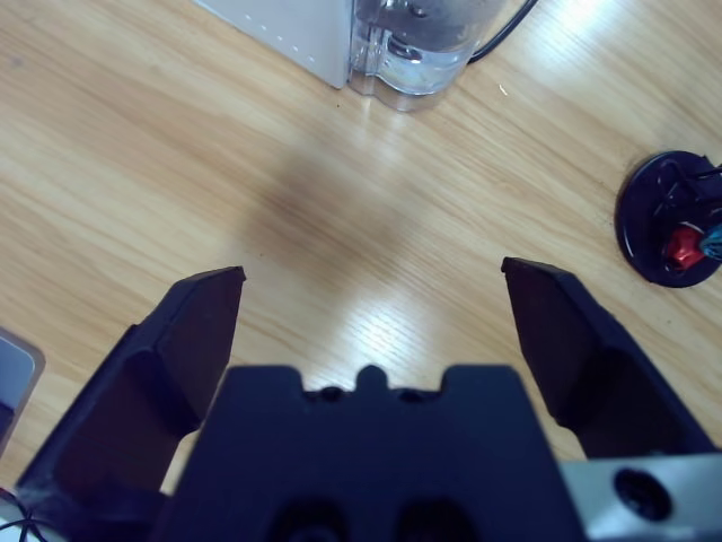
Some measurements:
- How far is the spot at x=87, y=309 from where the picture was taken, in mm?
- 234 millimetres.
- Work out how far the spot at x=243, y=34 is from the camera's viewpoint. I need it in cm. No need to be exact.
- Its depth is about 24 centimetres.
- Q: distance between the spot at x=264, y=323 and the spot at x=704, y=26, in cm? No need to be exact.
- Somewhere around 45 centimetres.
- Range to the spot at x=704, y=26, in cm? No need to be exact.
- Looks like 27 centimetres.
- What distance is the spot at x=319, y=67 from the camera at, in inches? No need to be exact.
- The depth is 9 inches.
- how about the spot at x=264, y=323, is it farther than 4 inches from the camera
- yes
